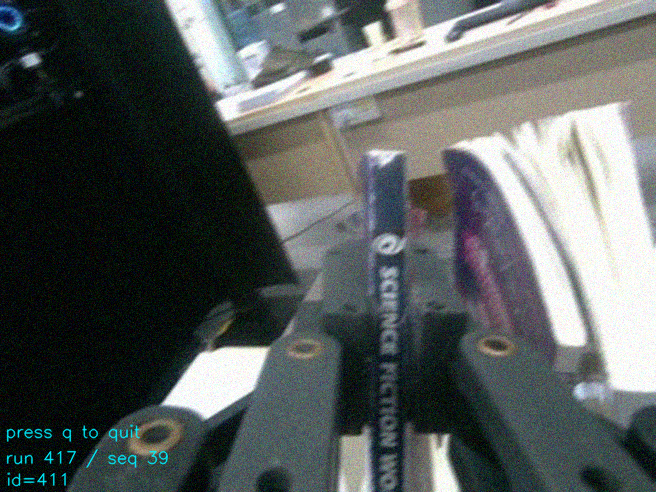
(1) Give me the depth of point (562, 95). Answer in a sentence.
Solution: Point (562, 95) appears at a camera distance of 1.31 m.
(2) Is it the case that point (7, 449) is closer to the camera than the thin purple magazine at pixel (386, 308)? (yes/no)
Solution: No.
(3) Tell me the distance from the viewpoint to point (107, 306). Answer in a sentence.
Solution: In camera coordinates, point (107, 306) has a depth of 1.40 m.
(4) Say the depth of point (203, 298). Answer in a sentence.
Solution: Point (203, 298) is at a depth of 1.80 m.
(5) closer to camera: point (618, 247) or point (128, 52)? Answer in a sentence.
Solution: Out of point (618, 247) and point (128, 52), closest to the camera is point (618, 247).
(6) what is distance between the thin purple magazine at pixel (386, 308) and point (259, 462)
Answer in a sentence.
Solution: The thin purple magazine at pixel (386, 308) and point (259, 462) are 0.04 m apart.
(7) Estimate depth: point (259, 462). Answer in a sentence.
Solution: The z-distance from the camera to point (259, 462) is 0.05 m.
